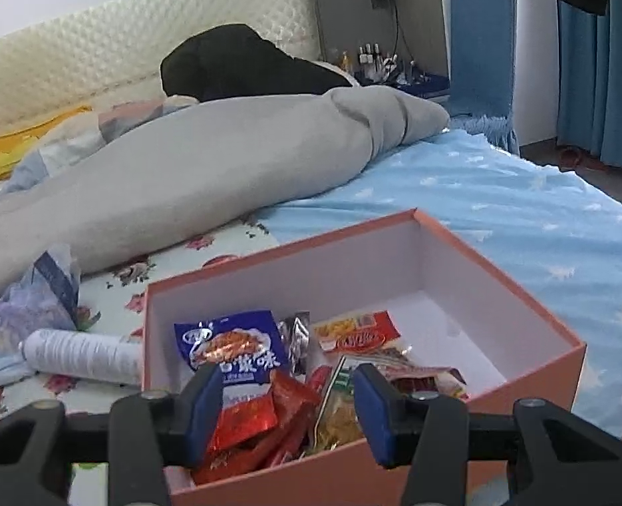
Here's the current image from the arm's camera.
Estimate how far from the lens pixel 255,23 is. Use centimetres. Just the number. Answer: 201.1
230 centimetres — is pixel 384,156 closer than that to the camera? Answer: yep
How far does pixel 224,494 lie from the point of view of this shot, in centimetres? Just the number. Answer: 28.5
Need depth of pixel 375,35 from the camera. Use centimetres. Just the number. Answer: 221.4
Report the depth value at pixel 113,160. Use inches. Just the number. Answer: 40.0
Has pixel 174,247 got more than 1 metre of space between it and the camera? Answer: nope
